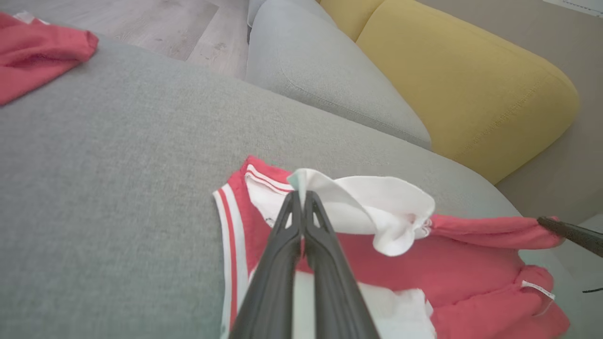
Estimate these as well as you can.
The yellow cushion @ column 471, row 89 sits 71.7 cm from the camera.
The distance separating the yellow cushion @ column 471, row 89 and pixel column 285, row 19 is roughly 71.9 cm.
In camera coordinates, pixel column 206, row 102 has a depth of 25.2 cm.
